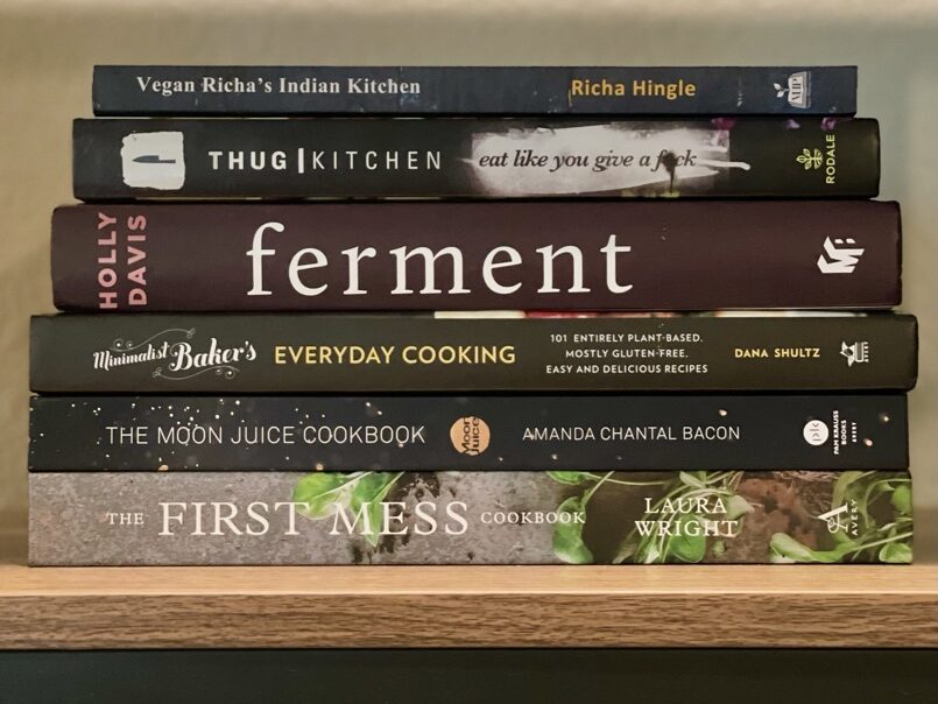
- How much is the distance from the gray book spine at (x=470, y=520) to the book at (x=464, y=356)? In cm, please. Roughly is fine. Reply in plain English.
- Approximately 5 cm.
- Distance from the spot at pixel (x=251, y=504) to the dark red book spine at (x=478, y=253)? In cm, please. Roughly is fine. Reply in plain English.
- Around 10 cm.
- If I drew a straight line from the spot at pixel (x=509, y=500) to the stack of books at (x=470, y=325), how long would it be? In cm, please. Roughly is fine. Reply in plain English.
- 5 cm or so.
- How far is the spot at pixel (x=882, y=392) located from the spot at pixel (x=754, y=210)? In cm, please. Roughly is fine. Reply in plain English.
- They're about 7 cm apart.
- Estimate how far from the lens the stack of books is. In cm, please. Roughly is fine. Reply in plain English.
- It's about 51 cm away.
